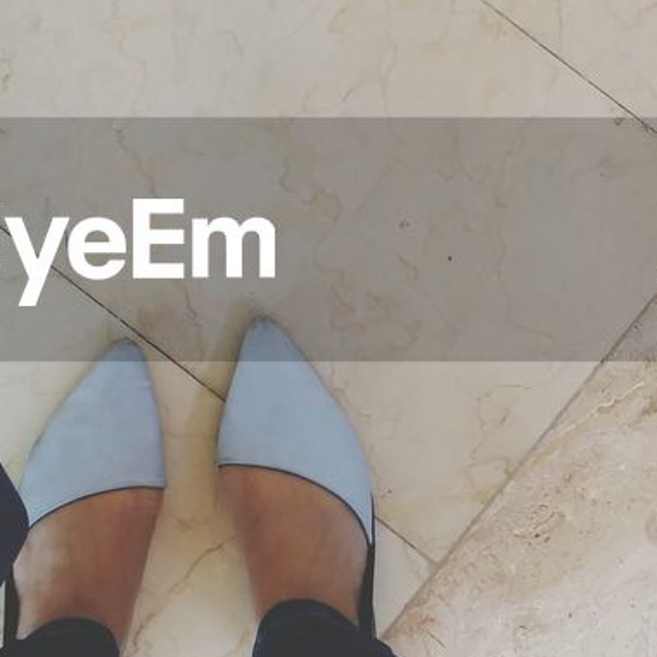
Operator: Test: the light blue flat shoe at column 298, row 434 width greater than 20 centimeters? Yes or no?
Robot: no
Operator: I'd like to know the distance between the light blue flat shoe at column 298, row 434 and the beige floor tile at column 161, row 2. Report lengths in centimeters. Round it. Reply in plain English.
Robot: That's roughly 27 centimeters.
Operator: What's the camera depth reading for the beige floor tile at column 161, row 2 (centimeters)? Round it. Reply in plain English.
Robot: Close to 98 centimeters.
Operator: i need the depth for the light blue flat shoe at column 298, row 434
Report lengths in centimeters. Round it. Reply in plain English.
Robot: It's about 96 centimeters away.
